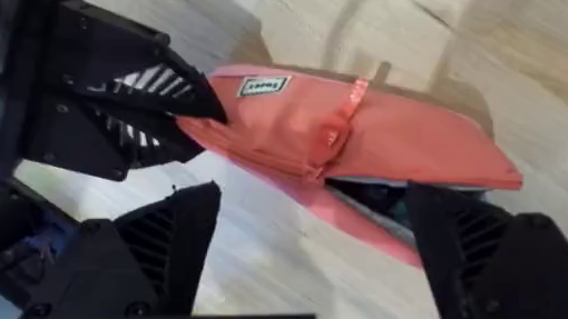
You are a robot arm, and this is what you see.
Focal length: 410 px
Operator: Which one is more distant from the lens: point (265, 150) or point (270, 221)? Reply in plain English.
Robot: Looks like point (270, 221).
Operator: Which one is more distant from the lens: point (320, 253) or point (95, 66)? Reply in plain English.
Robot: Looks like point (320, 253).
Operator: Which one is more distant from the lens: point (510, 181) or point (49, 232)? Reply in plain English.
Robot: Looks like point (49, 232).
